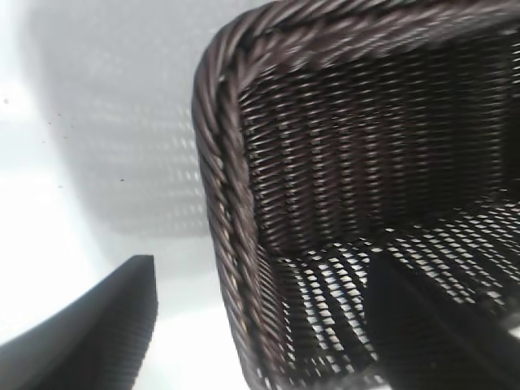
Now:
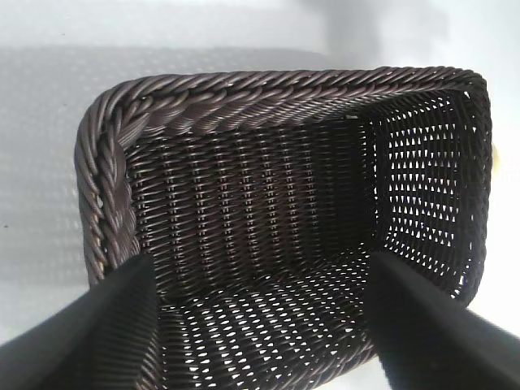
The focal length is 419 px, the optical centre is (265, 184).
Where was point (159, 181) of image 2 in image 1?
[272, 128]
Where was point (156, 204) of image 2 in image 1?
[269, 153]
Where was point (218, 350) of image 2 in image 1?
[342, 310]
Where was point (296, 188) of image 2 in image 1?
[427, 128]
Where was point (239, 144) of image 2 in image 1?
[360, 78]
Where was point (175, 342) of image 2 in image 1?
[296, 298]
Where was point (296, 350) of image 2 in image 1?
hidden
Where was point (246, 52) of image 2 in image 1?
out of view
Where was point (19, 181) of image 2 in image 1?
[131, 132]
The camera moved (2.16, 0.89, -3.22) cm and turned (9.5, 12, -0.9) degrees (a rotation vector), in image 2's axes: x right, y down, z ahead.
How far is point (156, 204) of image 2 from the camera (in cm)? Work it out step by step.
Same point in image 1: (269, 153)
Lens distortion: small
Without the rotation = (269, 153) rotated by (-9.5, -12, 0.9) degrees = (180, 222)
Parallax in x = 180 - 156 = 24 px
Pixels from centre = 180 - 265 = -85 px
Depth = (focal length * move right - pixels from centre * move ahead) / parallax = (419 * 2.16 - (-85) * (-3.22)) / 24 = (905.04 - 273.7) / 24 = 631.34 / 24 = 26.3 cm
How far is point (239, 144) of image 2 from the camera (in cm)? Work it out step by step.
Same point in image 1: (360, 78)
Lens distortion: small
Without the rotation = (360, 78) rotated by (-9.5, -12, 0.9) degrees = (270, 152)
Parallax in x = 270 - 239 = 31 px
Pixels from centre = 270 - 265 = 5 px
Depth = (focal length * move right - pixels from centre * move ahead) / parallax = (419 * 2.16 - 5 * (-3.22)) / 31 = (905.04 - (-16.1)) / 31 = 921.14 / 31 = 29.7 cm
